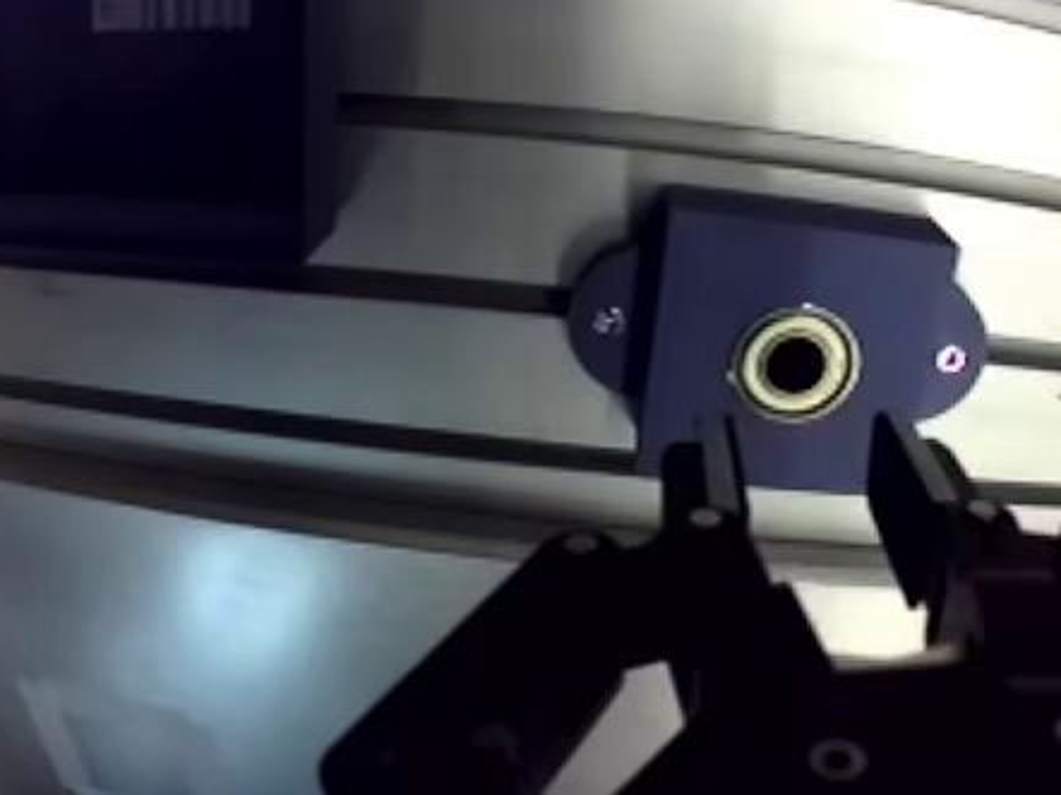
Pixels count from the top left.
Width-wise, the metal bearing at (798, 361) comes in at 32 mm.
